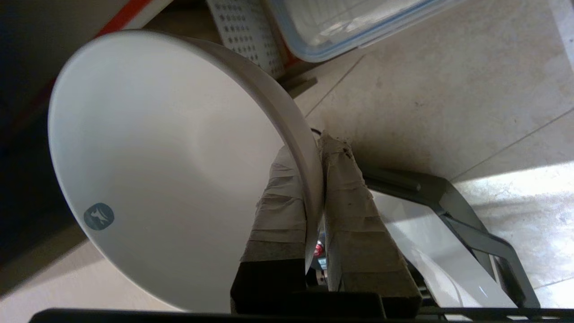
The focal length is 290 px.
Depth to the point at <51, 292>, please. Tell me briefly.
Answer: The point at <51, 292> appears at a camera distance of 85.7 centimeters.
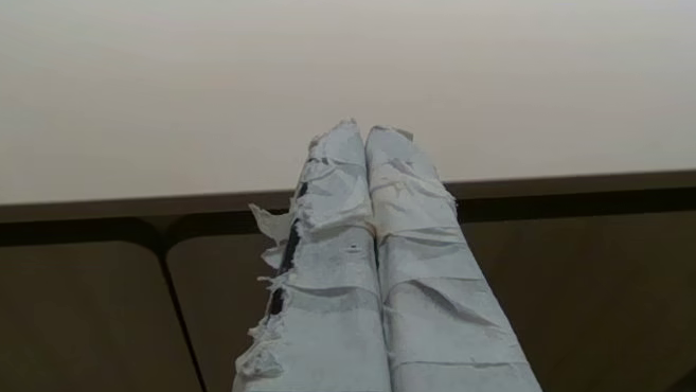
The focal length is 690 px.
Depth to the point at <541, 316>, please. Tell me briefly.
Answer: The point at <541, 316> appears at a camera distance of 47.3 centimeters.
